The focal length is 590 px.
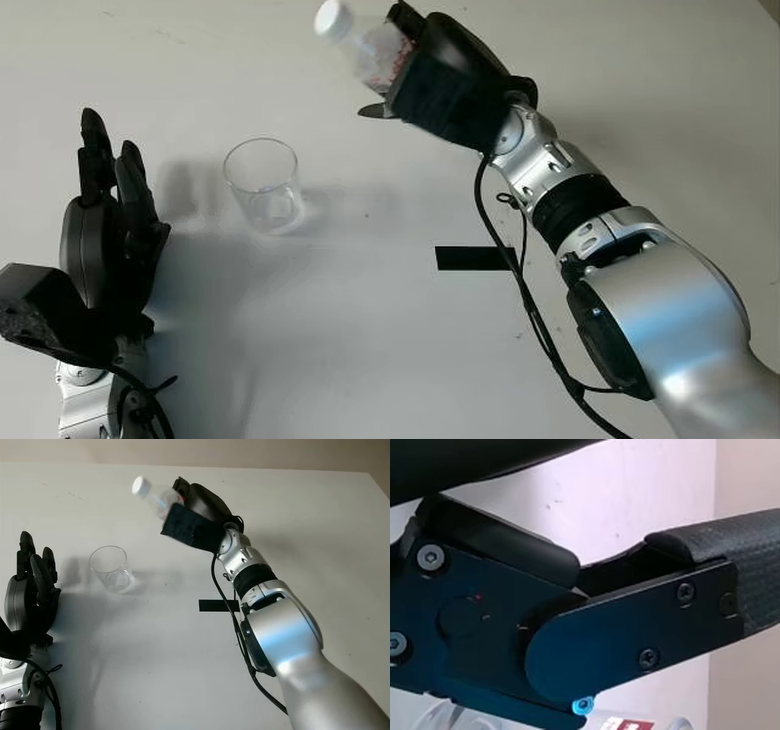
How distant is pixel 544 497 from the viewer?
17.8cm

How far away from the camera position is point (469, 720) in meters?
0.154

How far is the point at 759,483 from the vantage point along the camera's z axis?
0.341m

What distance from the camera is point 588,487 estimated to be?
203mm

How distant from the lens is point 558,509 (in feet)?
0.609
